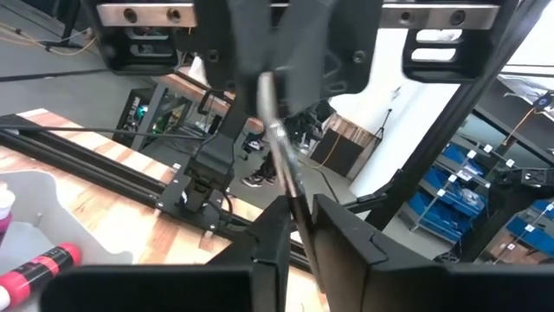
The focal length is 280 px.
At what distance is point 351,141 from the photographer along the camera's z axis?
4559 millimetres

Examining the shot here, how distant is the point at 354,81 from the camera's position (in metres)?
0.120

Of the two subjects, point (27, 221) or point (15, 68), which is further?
point (15, 68)

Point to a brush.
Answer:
(286,165)

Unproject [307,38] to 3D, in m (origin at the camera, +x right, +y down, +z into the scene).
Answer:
(0.007, -0.030, 0.069)

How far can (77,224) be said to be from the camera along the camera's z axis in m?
0.353

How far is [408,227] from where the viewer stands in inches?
163.63

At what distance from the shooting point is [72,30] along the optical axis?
397.9 cm

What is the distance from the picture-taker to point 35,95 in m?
2.296

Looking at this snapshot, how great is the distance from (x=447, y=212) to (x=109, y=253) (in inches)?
178.07

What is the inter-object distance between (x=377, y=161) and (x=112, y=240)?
4232 millimetres

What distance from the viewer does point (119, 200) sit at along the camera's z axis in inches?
20.25

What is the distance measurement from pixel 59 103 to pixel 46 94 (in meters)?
0.159

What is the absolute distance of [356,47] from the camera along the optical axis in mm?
112

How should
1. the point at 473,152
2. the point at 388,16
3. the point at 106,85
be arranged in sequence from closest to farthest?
the point at 388,16 < the point at 106,85 < the point at 473,152

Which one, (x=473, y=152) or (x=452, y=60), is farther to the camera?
(x=473, y=152)

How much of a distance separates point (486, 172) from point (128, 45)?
479.9 cm

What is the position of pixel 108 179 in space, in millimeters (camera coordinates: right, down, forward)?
(-320, 40, 522)
